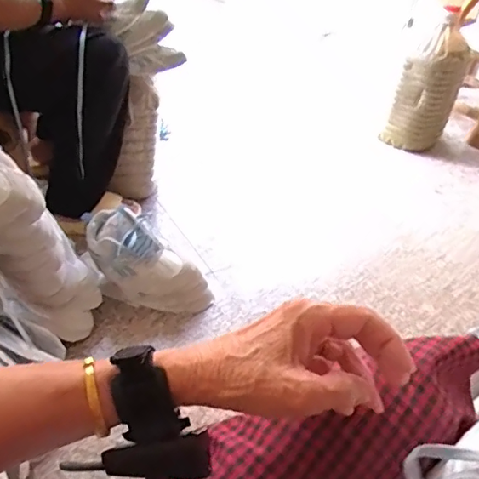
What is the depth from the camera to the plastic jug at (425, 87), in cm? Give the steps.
Opposite edges: (459, 7), (402, 149)
Real size parallel to the image plane: about 45.3 cm
Apparent size = sqrt((459 - 402)^2 + (149 - 7)^2) = 153 px
Focal length: about 510 px
Distance = focal length * real size / apparent size = 510 * 45.3 / 153 = 151.0 cm
